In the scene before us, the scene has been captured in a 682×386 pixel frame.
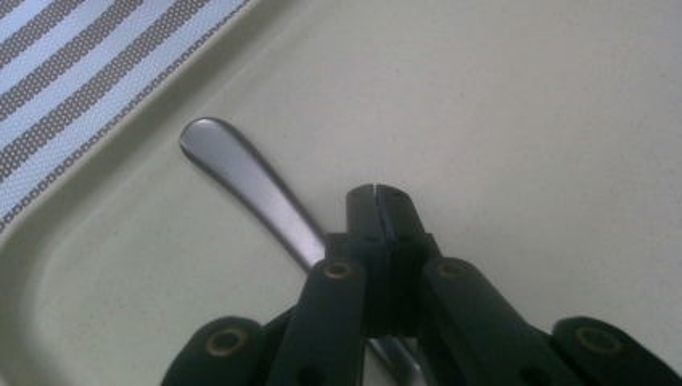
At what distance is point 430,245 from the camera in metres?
0.081

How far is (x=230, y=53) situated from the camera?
131 millimetres

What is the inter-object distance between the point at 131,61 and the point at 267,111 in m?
0.064

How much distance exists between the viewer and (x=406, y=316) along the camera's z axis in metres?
0.078

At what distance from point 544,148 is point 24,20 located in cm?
21.7

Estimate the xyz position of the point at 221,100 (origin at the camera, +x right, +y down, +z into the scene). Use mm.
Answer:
(-45, -35, 131)

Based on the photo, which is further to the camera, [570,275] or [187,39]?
[187,39]

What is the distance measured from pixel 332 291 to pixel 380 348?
3.2 centimetres

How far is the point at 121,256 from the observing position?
117mm

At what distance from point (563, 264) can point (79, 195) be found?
163 millimetres

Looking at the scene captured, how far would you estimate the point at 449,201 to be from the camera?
0.119 m

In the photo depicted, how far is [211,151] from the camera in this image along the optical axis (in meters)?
0.124

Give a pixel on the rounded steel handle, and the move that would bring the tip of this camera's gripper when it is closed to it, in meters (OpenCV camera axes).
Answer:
(242,182), offset (-0.044, -0.011, 0.007)

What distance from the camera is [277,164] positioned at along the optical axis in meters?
0.124

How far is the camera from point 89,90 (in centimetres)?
13.9

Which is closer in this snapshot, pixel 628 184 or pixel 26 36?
pixel 628 184

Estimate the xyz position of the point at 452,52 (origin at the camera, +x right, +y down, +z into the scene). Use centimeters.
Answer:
(4.3, -5.4, 13.4)

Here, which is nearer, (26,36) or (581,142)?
(581,142)
